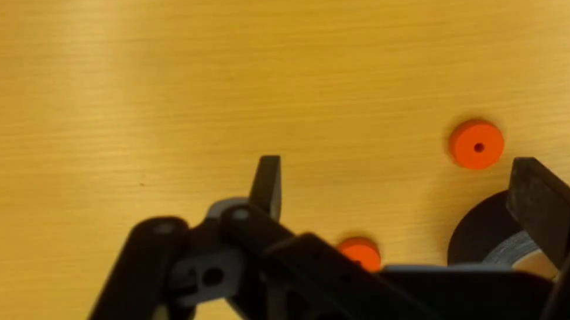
the small round orange block at [476, 139] width estimate (cm) = 3.8
the small round orange block at [476, 139] camera depth (cm) = 30.2
